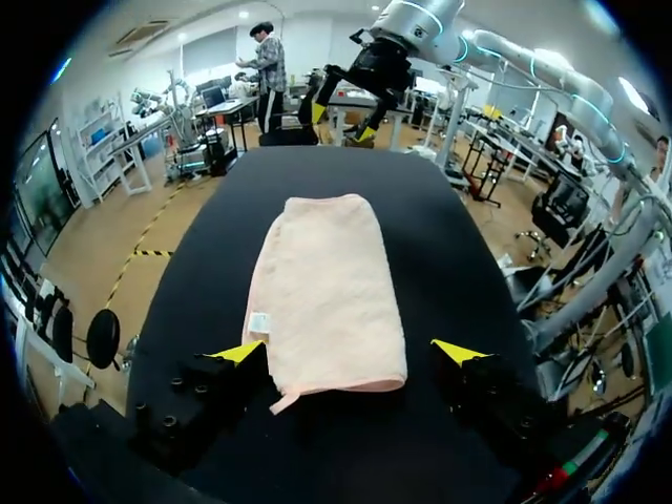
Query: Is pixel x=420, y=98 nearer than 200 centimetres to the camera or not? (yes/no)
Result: No.
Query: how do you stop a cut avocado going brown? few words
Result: rub it with lemon juice
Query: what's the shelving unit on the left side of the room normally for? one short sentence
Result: It's for storing things and keeping them organized.
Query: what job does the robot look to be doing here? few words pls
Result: folding a towel
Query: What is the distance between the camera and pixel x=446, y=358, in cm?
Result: 8.7 centimetres.
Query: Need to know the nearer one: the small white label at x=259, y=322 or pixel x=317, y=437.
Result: Pixel x=317, y=437.
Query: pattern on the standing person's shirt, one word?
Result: plaid
